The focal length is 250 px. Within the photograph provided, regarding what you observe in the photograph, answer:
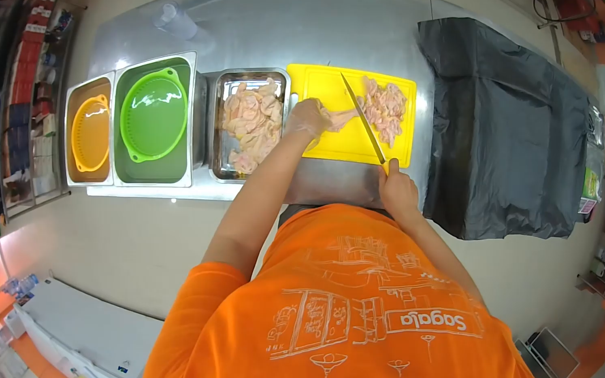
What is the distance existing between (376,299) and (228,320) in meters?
0.159

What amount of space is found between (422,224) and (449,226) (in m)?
0.162

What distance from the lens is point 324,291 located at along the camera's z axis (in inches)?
9.54

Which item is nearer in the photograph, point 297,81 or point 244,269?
point 244,269

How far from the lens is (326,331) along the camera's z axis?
19.9 cm

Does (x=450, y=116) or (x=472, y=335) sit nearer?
(x=472, y=335)

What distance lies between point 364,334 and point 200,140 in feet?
1.976

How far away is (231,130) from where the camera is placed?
61.7 centimetres

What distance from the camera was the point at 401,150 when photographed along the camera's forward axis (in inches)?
24.54

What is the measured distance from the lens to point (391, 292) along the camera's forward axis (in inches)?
9.83

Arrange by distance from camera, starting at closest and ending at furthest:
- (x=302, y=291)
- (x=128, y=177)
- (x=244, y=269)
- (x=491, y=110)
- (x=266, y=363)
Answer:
(x=266, y=363) < (x=302, y=291) < (x=244, y=269) < (x=491, y=110) < (x=128, y=177)

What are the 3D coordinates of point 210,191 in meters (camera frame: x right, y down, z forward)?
(-0.263, 0.004, 0.679)

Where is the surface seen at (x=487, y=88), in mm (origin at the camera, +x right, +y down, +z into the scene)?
(447, -262, 446)

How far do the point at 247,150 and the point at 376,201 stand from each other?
14.81 inches

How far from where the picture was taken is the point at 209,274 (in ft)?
1.010

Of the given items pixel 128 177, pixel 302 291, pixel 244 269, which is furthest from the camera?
pixel 128 177

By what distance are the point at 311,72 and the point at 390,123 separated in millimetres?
240

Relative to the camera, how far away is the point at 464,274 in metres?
0.394

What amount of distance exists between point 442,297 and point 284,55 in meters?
0.640

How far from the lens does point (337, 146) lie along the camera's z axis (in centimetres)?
62.4

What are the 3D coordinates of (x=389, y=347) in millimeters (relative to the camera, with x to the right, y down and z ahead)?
(77, 140, 178)

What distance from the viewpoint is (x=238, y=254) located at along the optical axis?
39.3 centimetres

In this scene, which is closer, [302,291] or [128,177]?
[302,291]
